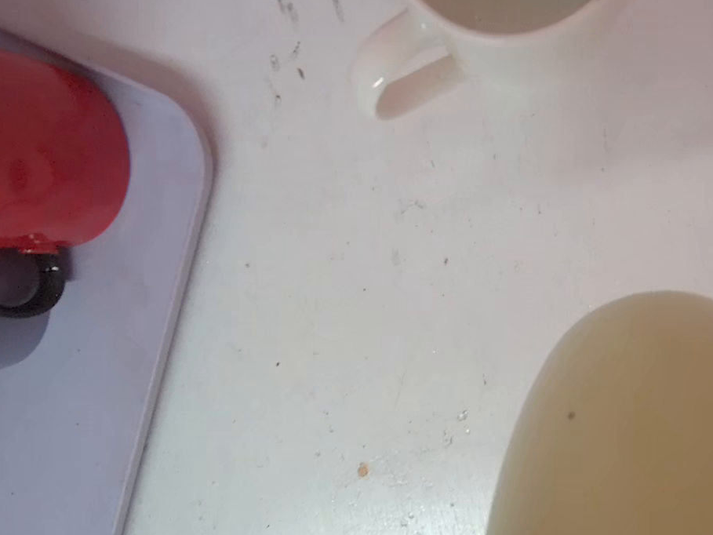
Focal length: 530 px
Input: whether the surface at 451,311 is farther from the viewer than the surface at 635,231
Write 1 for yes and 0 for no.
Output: 1
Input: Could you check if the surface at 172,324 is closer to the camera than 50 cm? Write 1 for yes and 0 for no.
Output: 1
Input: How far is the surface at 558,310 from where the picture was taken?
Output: 24 cm.
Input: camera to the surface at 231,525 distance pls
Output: 32 cm.
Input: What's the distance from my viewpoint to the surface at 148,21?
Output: 31 cm.
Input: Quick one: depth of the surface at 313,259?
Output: 29 cm.
